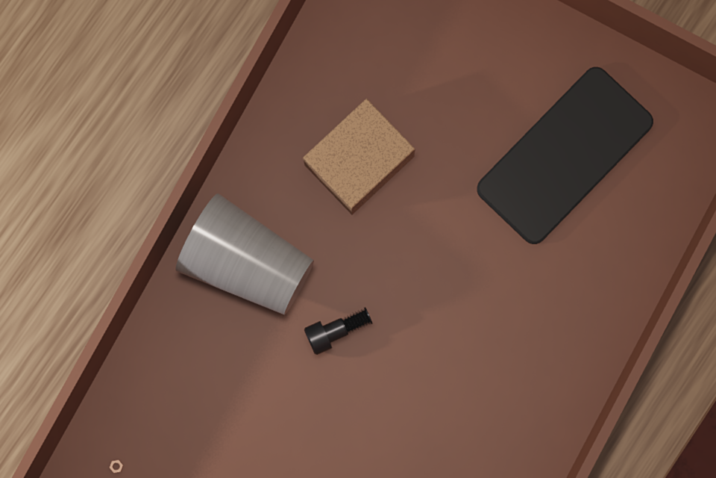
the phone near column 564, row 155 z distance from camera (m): 1.59
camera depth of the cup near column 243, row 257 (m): 1.52
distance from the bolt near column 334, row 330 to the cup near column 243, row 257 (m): 0.10
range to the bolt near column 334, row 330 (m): 1.56
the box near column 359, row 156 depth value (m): 1.56
